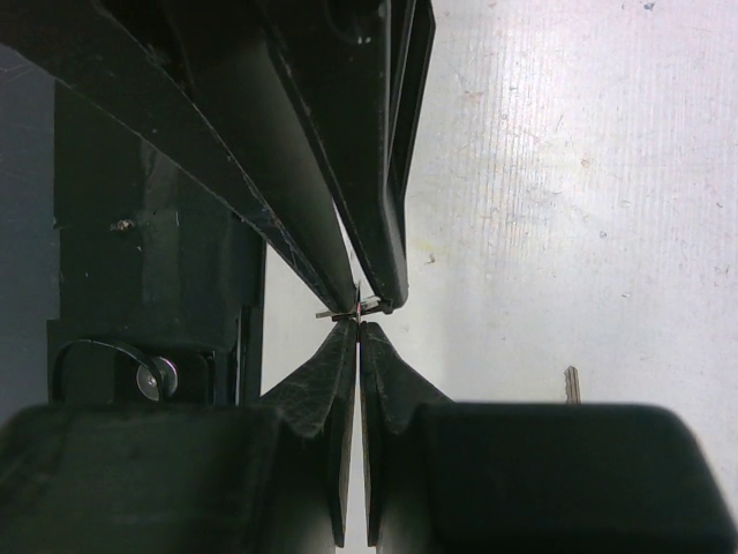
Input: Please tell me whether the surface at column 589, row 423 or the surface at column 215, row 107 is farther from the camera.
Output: surface at column 215, row 107
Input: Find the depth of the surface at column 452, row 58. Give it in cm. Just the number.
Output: 27.4
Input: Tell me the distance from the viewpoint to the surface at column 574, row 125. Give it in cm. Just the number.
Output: 26.6
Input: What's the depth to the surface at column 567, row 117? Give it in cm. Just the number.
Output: 26.6
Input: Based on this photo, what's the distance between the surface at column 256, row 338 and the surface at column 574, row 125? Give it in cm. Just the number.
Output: 24.0
